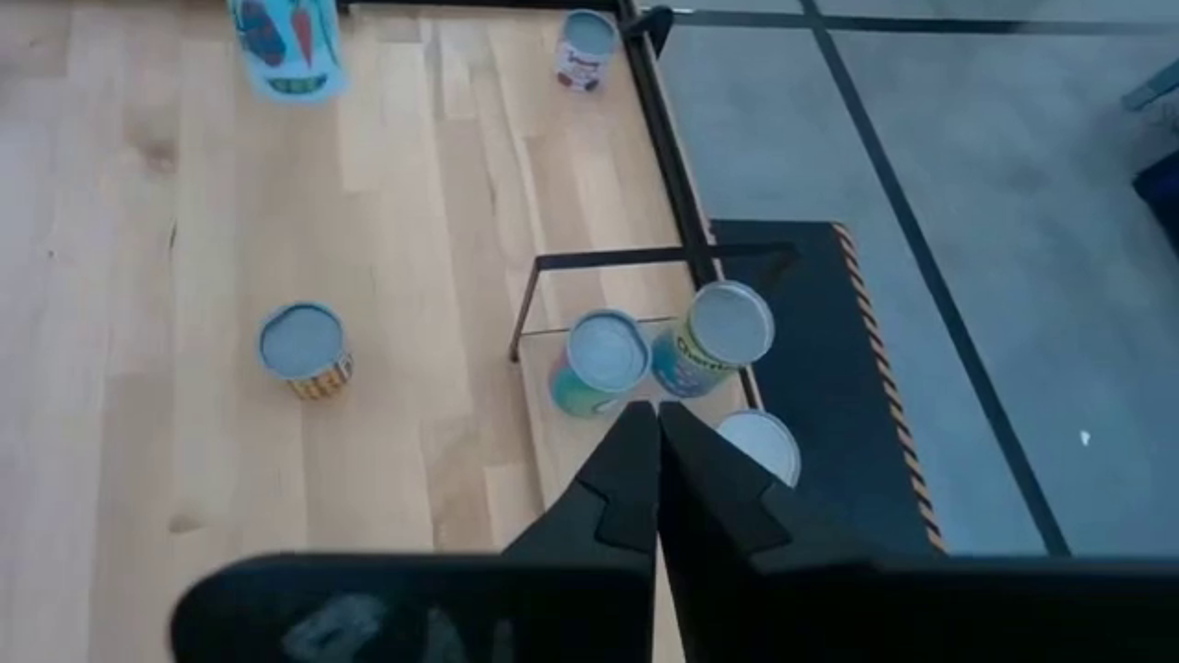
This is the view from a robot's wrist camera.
Can you estimate how wide the blue-labelled can at (x=719, y=339) actually is?
It measures about 5.5 cm.
Distance, the blue-labelled can at (x=719, y=339) to the smaller can at (x=586, y=45)?
That's roughly 39.1 cm.
